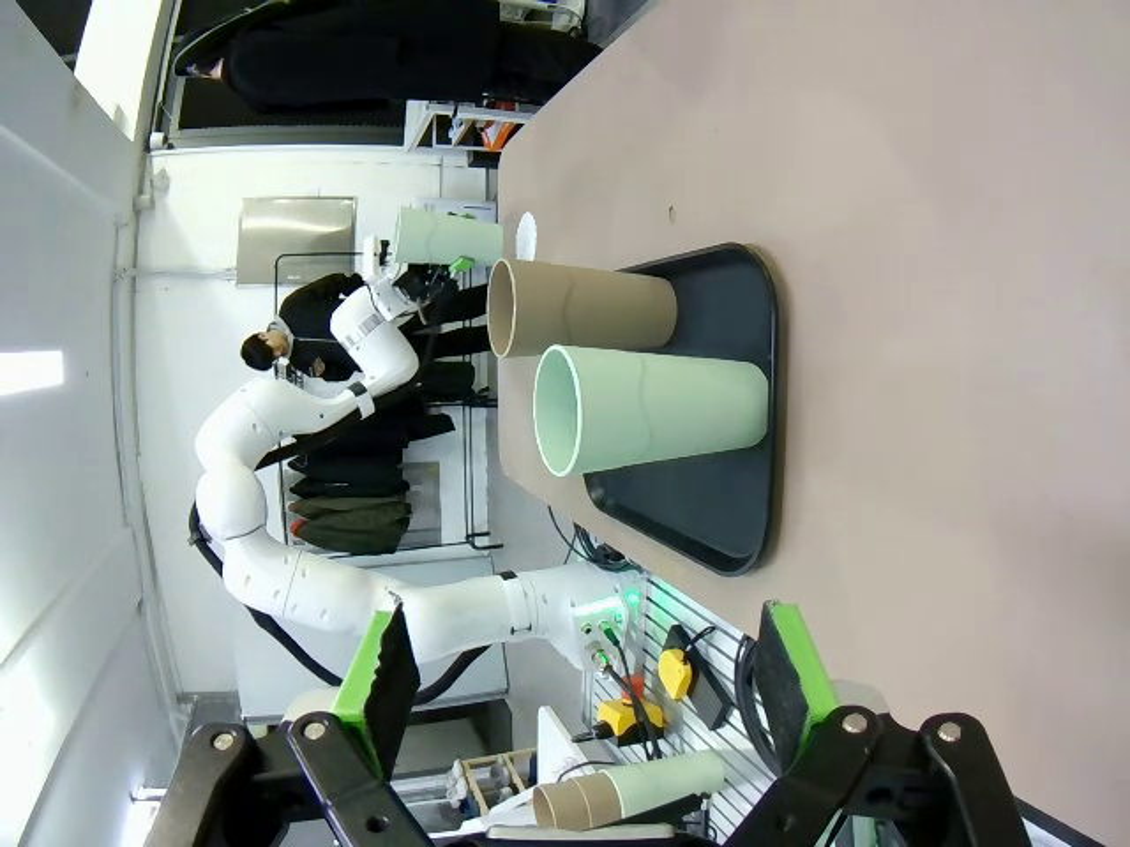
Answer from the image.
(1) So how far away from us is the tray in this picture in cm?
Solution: Approximately 54.9 centimetres
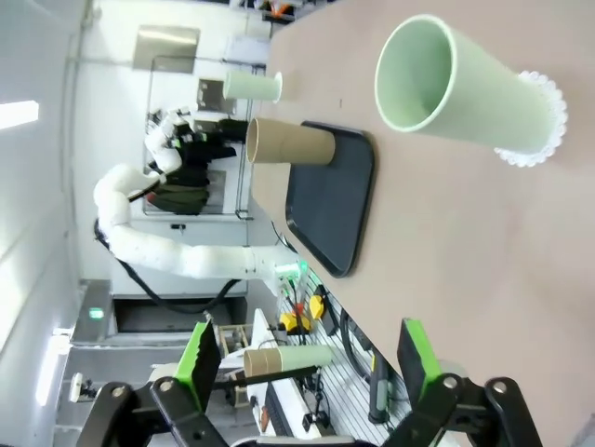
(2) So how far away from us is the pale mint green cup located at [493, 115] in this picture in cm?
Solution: Approximately 20.0 centimetres
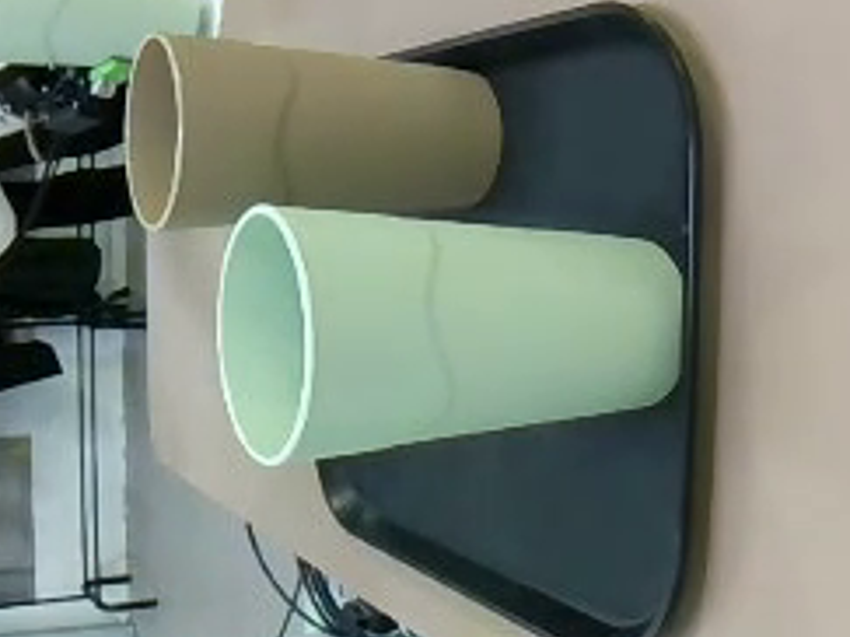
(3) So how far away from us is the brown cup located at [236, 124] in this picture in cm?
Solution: Approximately 50.7 centimetres
